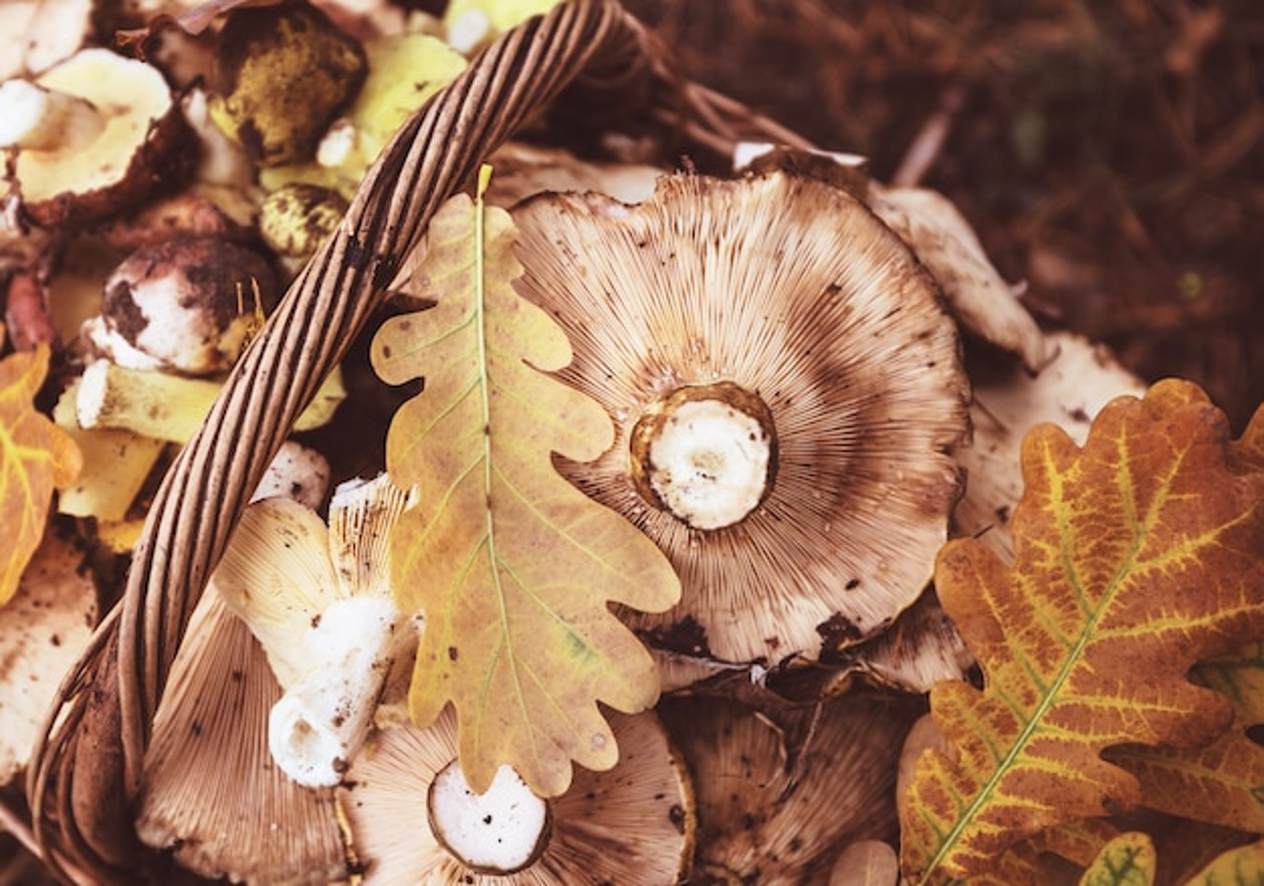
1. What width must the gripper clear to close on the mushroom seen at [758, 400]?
Approximately 10.1 centimetres
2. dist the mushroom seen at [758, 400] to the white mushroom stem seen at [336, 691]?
Approximately 10.1 centimetres
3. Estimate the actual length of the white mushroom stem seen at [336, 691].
Approximately 3.9 centimetres
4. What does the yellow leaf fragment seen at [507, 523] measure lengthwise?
Approximately 11.7 centimetres
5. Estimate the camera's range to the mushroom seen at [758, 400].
Approximately 35.7 centimetres
